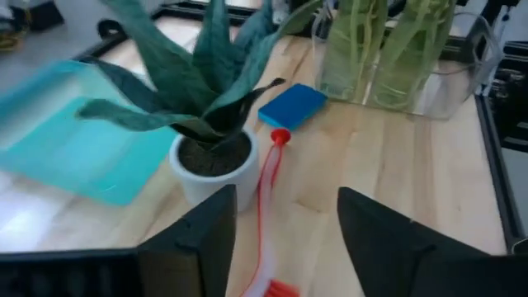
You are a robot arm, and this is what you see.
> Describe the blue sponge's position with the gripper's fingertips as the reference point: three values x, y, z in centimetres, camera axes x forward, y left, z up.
[31.8, -4.1, 9.5]
